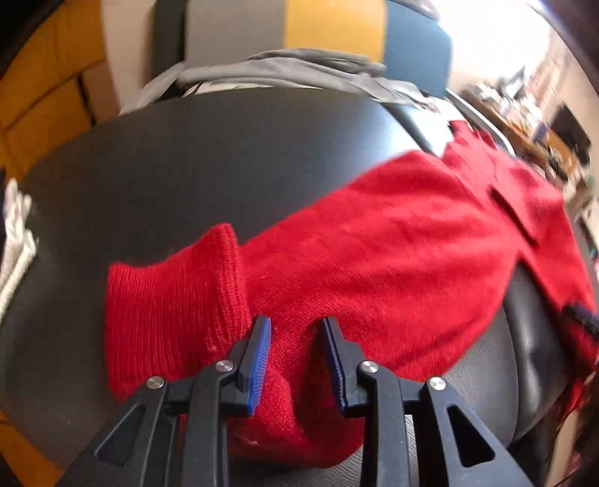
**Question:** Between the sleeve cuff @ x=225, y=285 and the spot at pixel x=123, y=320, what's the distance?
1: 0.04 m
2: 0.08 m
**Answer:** 2

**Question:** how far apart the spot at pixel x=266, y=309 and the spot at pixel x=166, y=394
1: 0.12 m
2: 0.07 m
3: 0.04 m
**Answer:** 2

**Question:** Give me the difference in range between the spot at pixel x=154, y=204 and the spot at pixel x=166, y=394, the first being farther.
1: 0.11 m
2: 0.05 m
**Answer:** 1

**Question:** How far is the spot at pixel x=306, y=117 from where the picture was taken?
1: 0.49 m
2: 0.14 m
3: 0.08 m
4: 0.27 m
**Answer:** 4

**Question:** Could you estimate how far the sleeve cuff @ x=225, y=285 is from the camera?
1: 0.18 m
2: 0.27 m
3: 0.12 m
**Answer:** 3

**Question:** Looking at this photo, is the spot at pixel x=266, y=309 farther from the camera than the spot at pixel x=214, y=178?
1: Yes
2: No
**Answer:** 2

